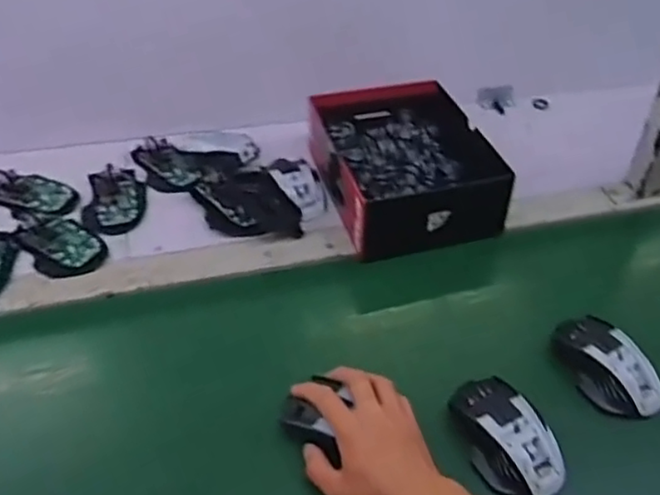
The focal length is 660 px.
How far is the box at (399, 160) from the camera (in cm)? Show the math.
Edge pixels: (319, 173), (514, 173)
Real span ≈ 24.8 cm
Span in pixels = 514 - 319 = 195 px
Depth = focal length * real span / span in pixels = 660 * 24.8 / 195 = 83.9 cm
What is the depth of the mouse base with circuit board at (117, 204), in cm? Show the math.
Edge pixels: (111, 164), (111, 235)
Real span ≈ 8.7 cm
Span in pixels = 235 - 164 = 71 px
Depth = focal length * real span / span in pixels = 660 * 8.7 / 71 = 80.9 cm
